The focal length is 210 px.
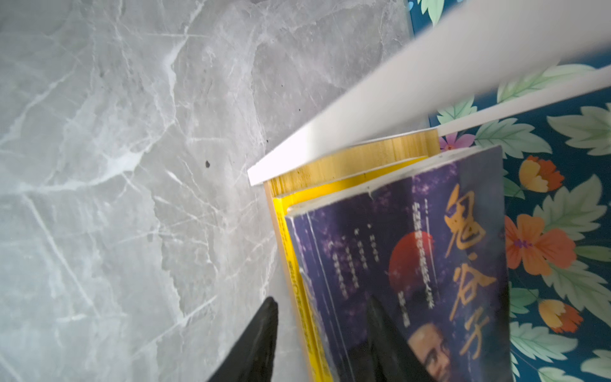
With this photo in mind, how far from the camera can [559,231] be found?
23.6 cm

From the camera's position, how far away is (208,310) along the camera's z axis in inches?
5.87

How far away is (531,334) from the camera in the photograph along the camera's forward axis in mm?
276

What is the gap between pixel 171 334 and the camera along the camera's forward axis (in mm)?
138

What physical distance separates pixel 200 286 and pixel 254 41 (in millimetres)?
179

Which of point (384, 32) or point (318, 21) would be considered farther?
point (384, 32)

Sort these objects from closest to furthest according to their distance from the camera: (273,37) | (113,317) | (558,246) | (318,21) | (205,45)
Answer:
(113,317), (205,45), (273,37), (318,21), (558,246)

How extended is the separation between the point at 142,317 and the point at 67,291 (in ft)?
0.127

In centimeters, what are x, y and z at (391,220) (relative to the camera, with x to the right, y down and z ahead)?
(3.9, 1.8, 11.6)

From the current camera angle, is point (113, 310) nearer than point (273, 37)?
Yes

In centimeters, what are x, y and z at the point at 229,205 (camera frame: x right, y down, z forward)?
(-6.7, 1.5, 15.9)

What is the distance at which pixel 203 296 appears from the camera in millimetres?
148

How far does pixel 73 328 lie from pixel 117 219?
56 millimetres

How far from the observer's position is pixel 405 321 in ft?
0.412

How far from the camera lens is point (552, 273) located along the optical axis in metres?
0.248

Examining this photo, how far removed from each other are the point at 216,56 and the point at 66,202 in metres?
0.124

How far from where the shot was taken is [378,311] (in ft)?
0.261
